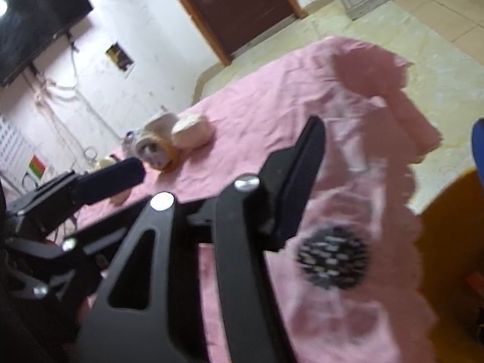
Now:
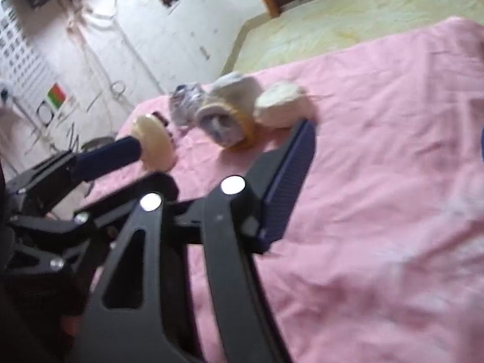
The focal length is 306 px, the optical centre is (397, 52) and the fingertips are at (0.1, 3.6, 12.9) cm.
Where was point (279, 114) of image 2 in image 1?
[186, 136]
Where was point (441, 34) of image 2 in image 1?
[301, 54]
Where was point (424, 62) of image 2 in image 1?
[280, 79]
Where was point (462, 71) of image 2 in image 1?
[305, 80]
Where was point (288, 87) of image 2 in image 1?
[193, 116]
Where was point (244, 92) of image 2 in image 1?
[165, 124]
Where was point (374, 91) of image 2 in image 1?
[249, 108]
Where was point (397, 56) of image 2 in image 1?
[266, 78]
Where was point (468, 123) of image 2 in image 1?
[302, 120]
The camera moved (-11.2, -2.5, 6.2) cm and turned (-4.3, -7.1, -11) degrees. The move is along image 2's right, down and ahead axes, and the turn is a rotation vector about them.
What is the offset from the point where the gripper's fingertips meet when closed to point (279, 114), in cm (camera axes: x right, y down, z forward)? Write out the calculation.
In image 1: (186, 136)
Lens distortion: too large to triangulate
Depth by eye ~ 25.0 cm
Right of the camera ~ -10.3 cm
Down from the camera ~ 5.4 cm
From the fingertips = (right, down, depth) - fingertips = (-10.3, 5.4, 25.0) - (0.1, 3.6, 12.9) = (-10.4, 1.8, 12.1) cm
Would the fingertips close on that exact spot? no
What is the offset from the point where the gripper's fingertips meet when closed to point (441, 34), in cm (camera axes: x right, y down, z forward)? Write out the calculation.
In image 1: (301, 54)
Lens distortion: small
With the camera's turn undone = (301, 54) rotated by (4.3, 7.1, 11) degrees = (344, 17)
Disparity in x = 344 - 441 = -97 px
Pixels from centre = 344 - 397 = -53 px
Depth = (focal length * move right - pixels from centre * move ahead) / disparity = (306 * (-11.2) - (-53) * 6.2) / (-97) = (-3427.2 - (-328.6)) / (-97) = -3098.6 / (-97) = 31.9 cm
Right of the camera = (x - centre x) * depth / focal length = (441 - 397) * 31.9 / 306 = 4.6 cm
Down from the camera = (y - centre y) * depth / focal length = (34 - 52) * 31.9 / 306 = -1.9 cm
From the fingertips = (right, down, depth) - fingertips = (4.6, -1.9, 31.9) - (0.1, 3.6, 12.9) = (4.5, -5.5, 19.0) cm
Would the fingertips close on that exact spot? no
